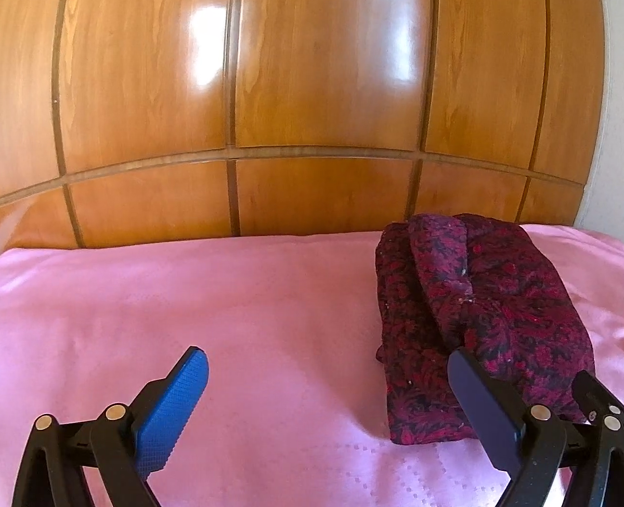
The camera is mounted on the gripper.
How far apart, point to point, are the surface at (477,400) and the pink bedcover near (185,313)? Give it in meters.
Around 0.341 meters
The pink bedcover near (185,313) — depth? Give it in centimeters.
Around 34.1 centimeters
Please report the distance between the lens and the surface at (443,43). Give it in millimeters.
Around 457 millimeters
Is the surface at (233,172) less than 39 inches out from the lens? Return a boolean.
True
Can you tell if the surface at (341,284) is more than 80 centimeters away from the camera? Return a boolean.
False
